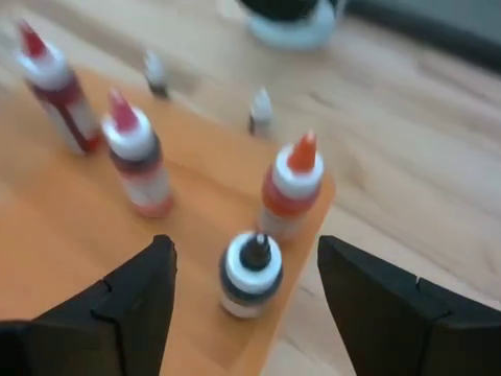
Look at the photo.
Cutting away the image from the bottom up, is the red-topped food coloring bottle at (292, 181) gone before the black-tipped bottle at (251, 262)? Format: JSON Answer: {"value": "no"}
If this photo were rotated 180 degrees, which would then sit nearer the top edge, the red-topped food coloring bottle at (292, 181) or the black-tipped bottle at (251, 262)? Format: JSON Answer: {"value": "the black-tipped bottle"}
